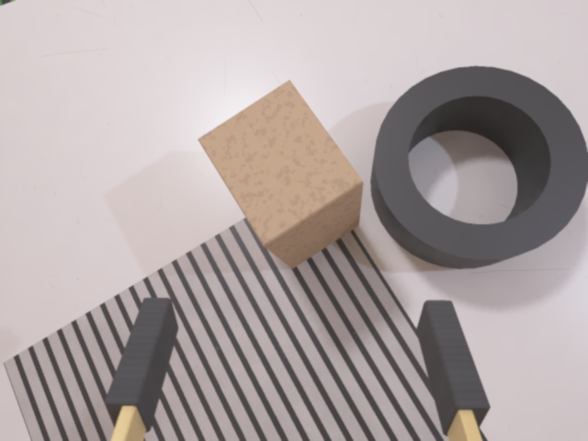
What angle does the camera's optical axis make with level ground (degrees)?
76

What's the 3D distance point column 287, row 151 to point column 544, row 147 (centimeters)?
15.0

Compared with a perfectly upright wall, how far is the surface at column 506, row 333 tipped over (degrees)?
90

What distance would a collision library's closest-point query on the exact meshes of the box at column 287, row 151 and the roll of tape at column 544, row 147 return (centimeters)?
1.4

